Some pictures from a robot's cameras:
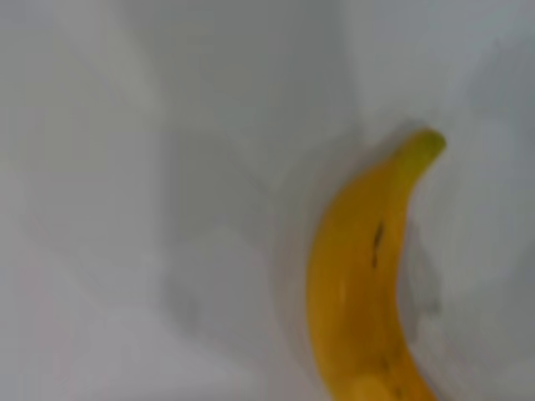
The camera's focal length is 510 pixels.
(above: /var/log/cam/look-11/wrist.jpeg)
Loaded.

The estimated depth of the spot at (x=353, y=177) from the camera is 7.5 in.
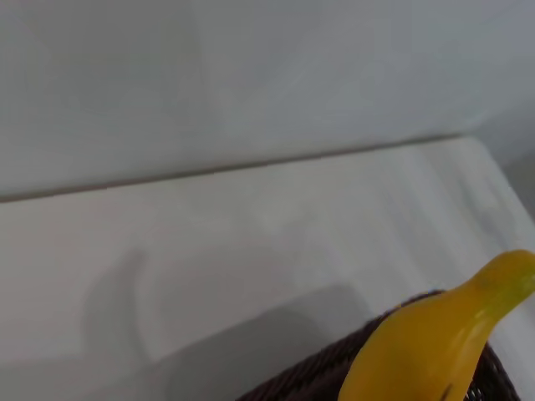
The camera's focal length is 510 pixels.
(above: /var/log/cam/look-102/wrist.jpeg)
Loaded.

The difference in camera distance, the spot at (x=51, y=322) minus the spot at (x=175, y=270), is -2.4 in.
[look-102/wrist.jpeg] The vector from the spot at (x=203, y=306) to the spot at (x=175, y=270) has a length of 1.3 in.
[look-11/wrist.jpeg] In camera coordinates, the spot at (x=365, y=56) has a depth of 7.4 in.
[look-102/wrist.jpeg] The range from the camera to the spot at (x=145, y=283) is 14.4 in.
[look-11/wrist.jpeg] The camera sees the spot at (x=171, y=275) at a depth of 7.1 in.
